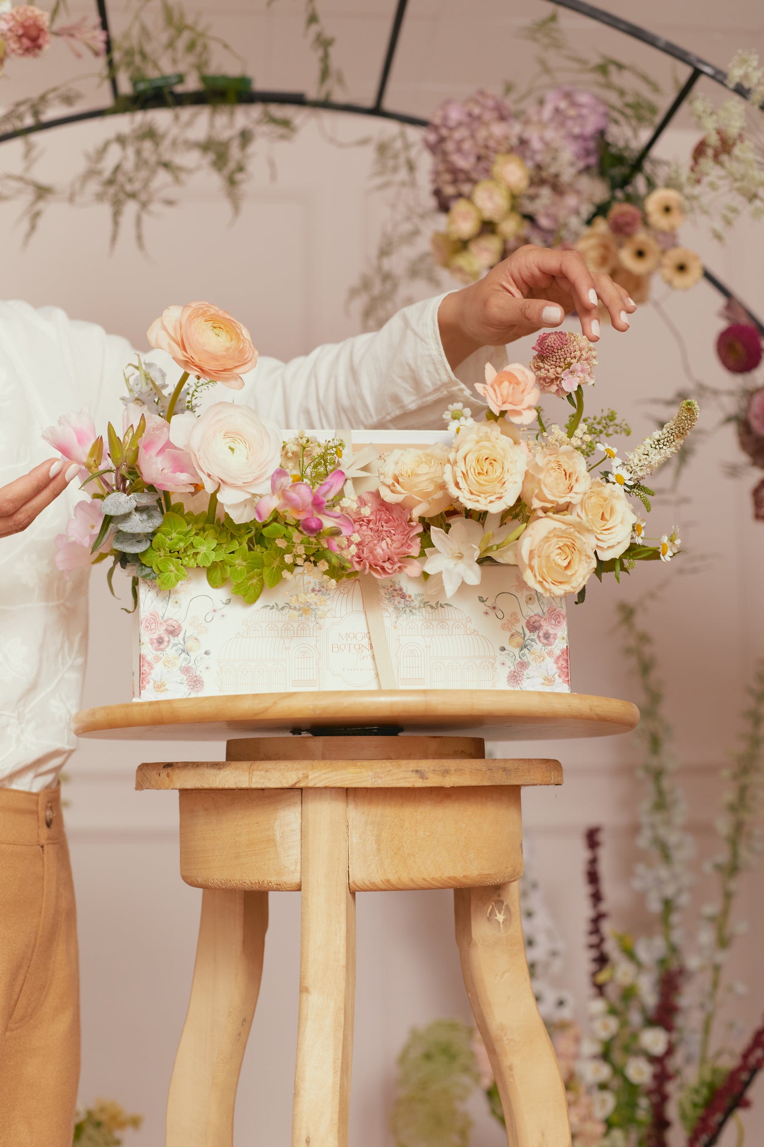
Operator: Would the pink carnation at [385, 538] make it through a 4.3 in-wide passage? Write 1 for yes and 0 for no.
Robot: 1
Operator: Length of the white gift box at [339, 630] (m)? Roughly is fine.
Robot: ~0.30 m
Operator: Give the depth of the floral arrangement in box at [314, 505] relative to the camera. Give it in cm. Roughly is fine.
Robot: ~110 cm
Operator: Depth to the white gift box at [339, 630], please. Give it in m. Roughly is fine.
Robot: ~1.14 m
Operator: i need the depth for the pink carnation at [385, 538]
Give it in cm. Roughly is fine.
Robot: ~112 cm
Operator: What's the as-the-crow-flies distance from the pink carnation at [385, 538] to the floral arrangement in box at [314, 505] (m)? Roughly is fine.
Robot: ~0.06 m
